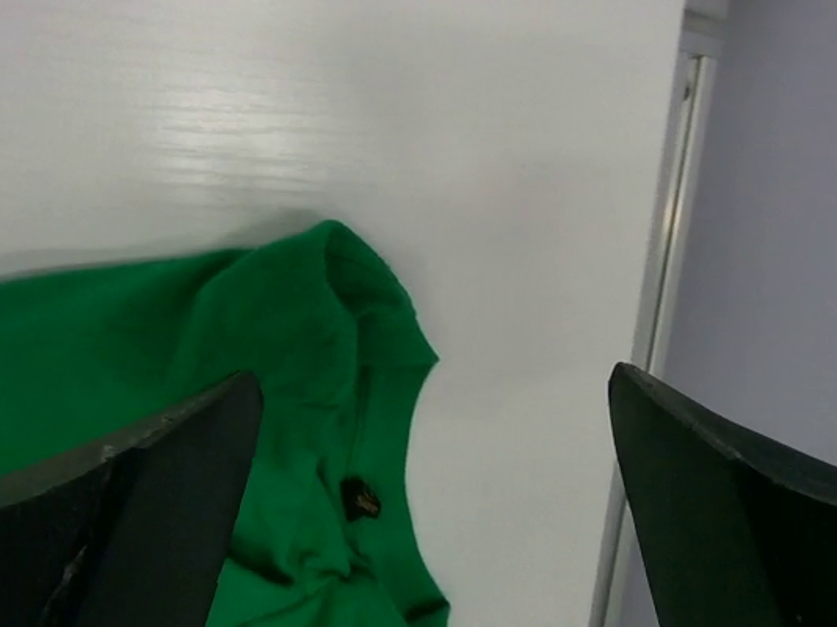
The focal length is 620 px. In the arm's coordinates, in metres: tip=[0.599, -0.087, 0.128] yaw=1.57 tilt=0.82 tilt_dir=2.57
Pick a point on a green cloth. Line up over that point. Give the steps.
Green cloth: at (71, 356)
Where the gripper would land: (343, 323)
Gap right in the picture ≈ -0.079 m
Gap up in the picture ≈ -0.004 m
Picture right, in the arm's axes = (cos(yaw), sin(yaw)) = (cos(1.57), sin(1.57)) = (0.001, 1.000)
Picture up, in the arm's axes = (-sin(yaw), cos(yaw)) = (-1.000, 0.001)
Move = gap right × picture right + gap up × picture up = -0.079 × (0.001, 1.000) + (-0.004) × (-1.000, 0.001) = (0.004, -0.079) m
New position = tip + move = (0.599, -0.087) + (0.004, -0.079) = (0.603, -0.166) m
Distance to move = √(0.004² + (-0.079)²) = 0.079 m
Lined up before moving (within 0.02 m)? 0.079 ≥ 0.02, so no
